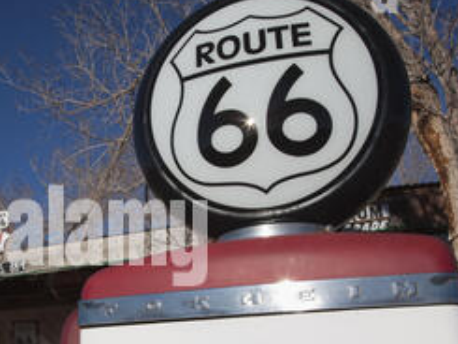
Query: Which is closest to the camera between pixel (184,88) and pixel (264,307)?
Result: Pixel (264,307)
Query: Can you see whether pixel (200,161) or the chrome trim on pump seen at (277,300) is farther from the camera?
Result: Pixel (200,161)
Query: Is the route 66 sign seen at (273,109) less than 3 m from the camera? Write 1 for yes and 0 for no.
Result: 1
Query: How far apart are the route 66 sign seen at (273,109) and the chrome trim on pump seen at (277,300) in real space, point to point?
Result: 0.33 m
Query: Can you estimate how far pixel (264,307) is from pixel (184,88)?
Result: 0.43 m
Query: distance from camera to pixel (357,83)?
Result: 1.31 m
